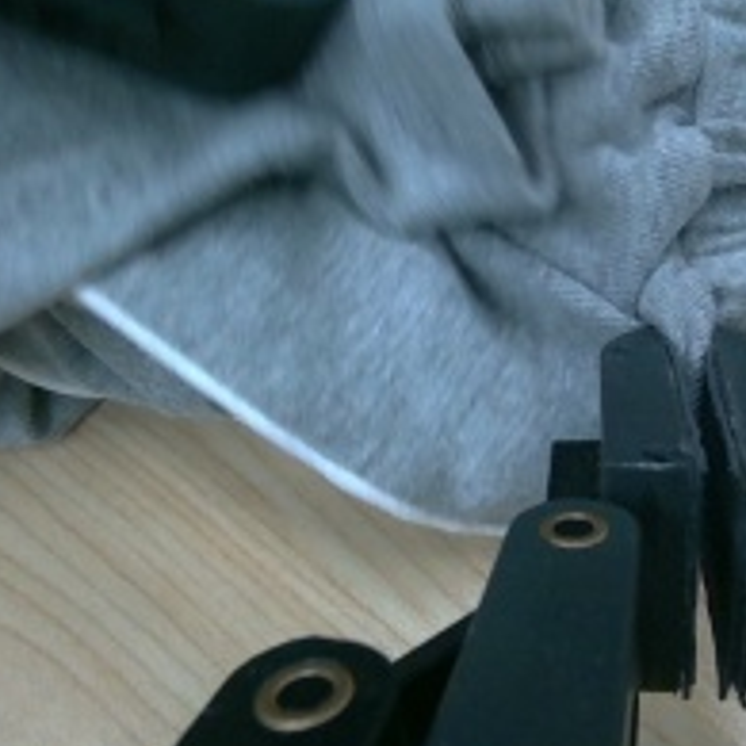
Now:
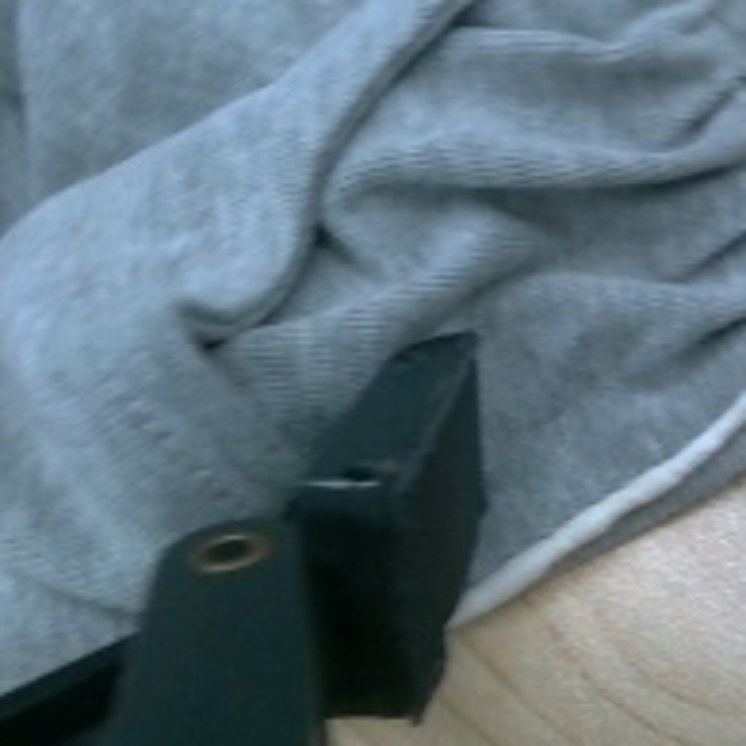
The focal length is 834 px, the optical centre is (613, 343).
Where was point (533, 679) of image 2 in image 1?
hidden
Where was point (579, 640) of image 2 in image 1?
hidden
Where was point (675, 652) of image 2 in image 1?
out of view
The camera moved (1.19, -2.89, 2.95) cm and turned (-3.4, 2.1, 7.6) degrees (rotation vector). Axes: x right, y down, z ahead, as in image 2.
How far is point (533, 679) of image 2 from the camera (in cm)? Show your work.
In image 1: hidden, so can't triangulate
Depth ~ 10.3 cm
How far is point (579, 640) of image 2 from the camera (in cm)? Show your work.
In image 1: hidden, so can't triangulate
Depth ~ 10.4 cm
